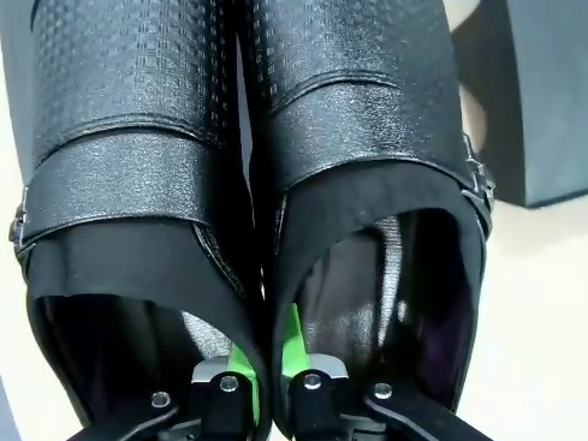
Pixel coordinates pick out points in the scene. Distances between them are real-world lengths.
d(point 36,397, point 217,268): 331 millimeters
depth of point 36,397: 319 millimeters
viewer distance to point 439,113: 118 millimeters
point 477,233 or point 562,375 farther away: Point 562,375
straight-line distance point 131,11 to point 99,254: 72 millimeters
